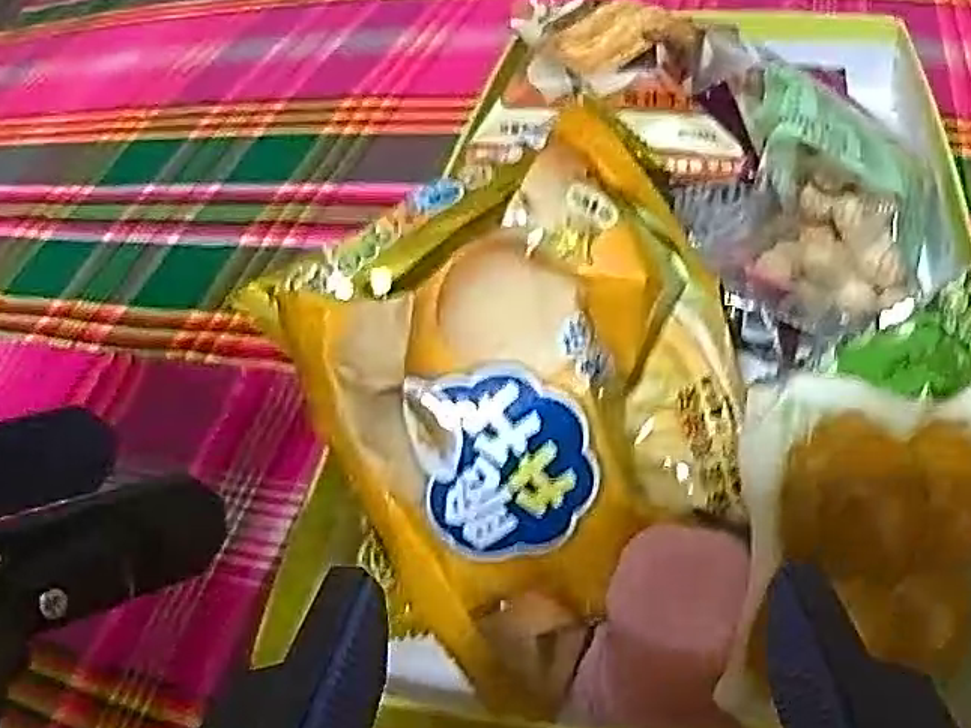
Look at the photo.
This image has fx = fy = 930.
- Would denying that the green packet near (919, 357) is to the right of the orange cracker pack near (604, 47) be a mistake?
- Yes
- If y increases upward from the bottom of the image, is the y of the pink roll near (669, 617) minus the y of the orange cracker pack near (604, 47) negative or positive?
- Negative
- If the image were wrongly displayed as its mirror image, which way would one look from the pink roll near (669, 617) to find the green packet near (919, 357), left or right?
- Left
- Sweeping your gaze down the frame from its upper edge, which would you notice first, the orange cracker pack near (604, 47) or the blue logo near (528, 409)?
- The orange cracker pack
- Does moving the pink roll near (669, 617) to the image centre require decreasing its x-coordinate?
- Yes
